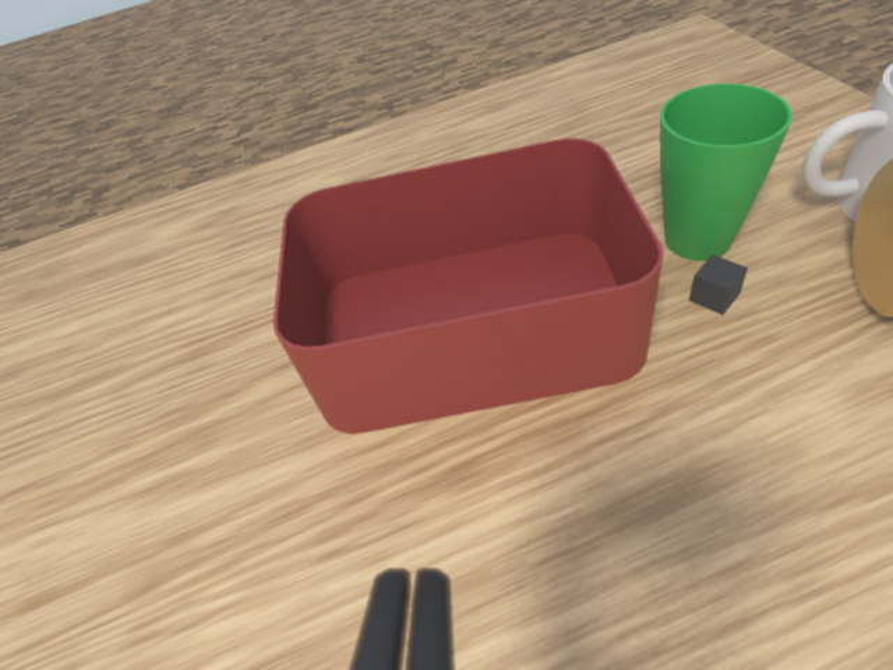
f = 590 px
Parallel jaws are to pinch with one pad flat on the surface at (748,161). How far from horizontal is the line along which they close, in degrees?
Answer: 6°
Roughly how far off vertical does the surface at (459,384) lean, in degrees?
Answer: 0°
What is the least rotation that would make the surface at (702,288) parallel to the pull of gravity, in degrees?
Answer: 1°
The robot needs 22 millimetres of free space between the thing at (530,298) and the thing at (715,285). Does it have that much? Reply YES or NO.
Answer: YES
